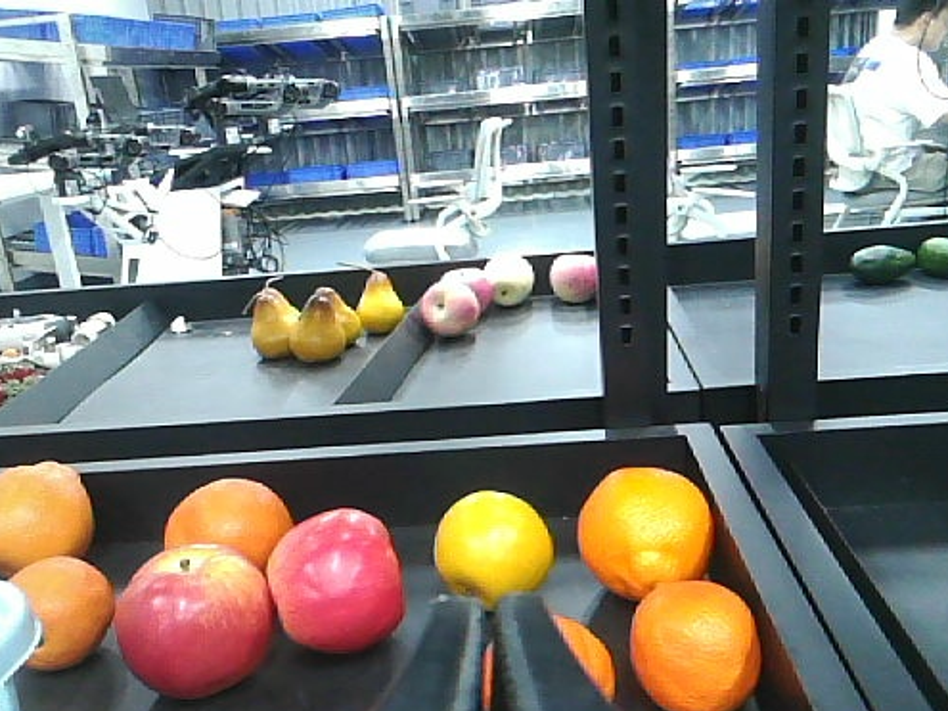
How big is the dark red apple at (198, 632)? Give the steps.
Real size ≈ 9.5 cm
Edge pixels: (170, 548), (218, 690)
Apparent size = √((218 − 170)² + (690 − 548)²) = 150 px
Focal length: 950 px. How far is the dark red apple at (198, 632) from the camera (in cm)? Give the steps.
Depth = focal length × real size / apparent size = 950 × 9.5 / 150 = 60.2 cm
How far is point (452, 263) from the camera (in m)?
1.53
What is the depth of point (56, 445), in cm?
92.4
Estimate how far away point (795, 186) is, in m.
0.73
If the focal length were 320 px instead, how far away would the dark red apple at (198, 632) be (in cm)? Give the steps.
Depth = focal length × real size / apparent size = 320 × 9.5 / 150 = 20.3 cm
